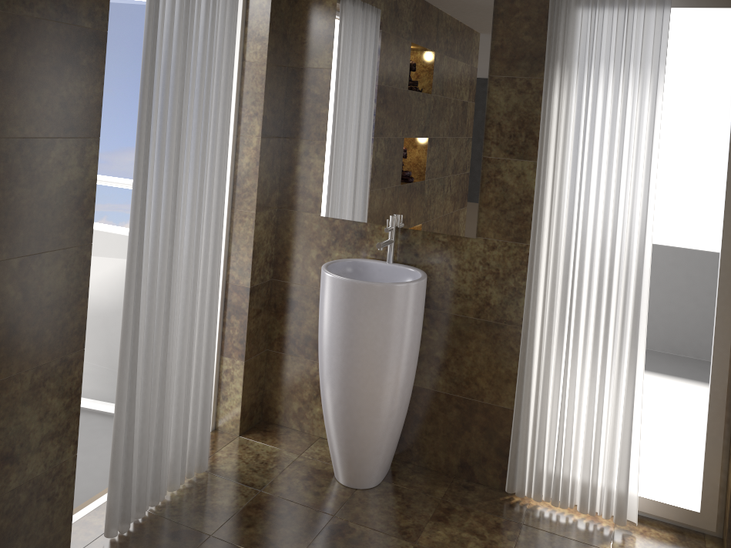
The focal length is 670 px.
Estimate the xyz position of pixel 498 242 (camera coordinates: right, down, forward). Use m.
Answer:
(0.58, -0.14, 2.94)

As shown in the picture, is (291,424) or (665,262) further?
(665,262)

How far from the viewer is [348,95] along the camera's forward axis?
10.1ft

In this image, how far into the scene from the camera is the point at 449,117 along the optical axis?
115 inches

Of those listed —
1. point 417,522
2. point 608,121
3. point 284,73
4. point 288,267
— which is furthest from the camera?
point 288,267

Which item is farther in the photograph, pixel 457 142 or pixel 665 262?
pixel 665 262

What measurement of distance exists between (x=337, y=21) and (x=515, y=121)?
0.99m

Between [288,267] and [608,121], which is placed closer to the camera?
[608,121]

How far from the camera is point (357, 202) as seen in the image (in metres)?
3.17

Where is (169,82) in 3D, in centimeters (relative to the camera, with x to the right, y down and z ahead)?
(-72, -69, 237)

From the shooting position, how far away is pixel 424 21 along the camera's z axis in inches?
113

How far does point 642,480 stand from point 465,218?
1.50 metres

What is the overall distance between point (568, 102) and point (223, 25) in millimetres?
1460

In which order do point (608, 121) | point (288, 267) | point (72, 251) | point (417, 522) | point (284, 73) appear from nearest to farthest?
point (72, 251), point (608, 121), point (417, 522), point (284, 73), point (288, 267)

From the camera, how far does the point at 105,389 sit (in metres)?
3.56

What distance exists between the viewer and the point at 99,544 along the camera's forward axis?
261 centimetres

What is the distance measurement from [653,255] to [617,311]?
261cm

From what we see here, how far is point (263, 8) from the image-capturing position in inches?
117

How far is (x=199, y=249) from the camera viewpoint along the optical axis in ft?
9.11

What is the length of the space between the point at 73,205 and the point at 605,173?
201 centimetres

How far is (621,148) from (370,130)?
1113mm

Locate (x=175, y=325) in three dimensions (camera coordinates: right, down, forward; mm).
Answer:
(-746, 192, 2725)

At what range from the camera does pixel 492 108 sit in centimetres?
284
